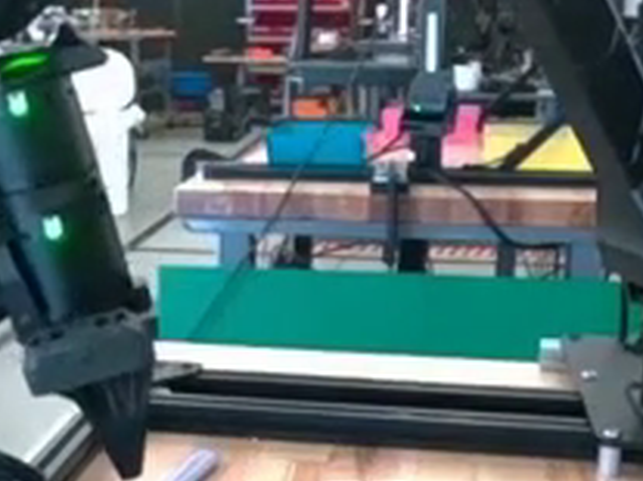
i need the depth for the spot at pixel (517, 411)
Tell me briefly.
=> That's 26.5 inches.
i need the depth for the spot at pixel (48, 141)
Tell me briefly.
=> That's 18.0 inches.
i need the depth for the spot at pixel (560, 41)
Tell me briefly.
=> That's 21.1 inches.
